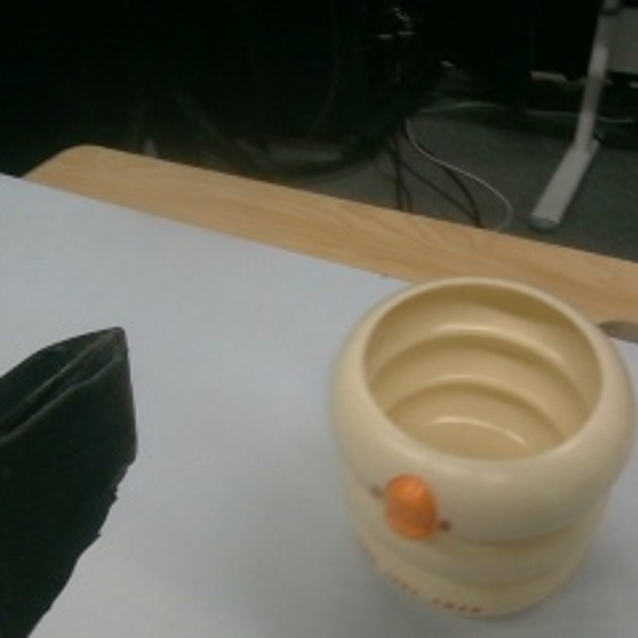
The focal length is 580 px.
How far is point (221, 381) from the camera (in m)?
0.322
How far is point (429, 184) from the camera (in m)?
1.621
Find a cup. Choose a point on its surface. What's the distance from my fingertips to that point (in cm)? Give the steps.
Where the fingertips would meet: pixel (400, 352), depth ≈ 11.2 cm
Cup: pixel (482, 392), depth ≈ 22.9 cm
Ahead = object depth - fingertip depth = 22.9 - 11.2 = 11.7 cm
Right of the fingertips ≈ 4.1 cm
Down from the fingertips ≈ 2.2 cm
Distance = √(ahead² + right² + down²) = √(11.7² + 4.1² + 2.2²) = 12.6 cm
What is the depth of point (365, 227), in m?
0.452
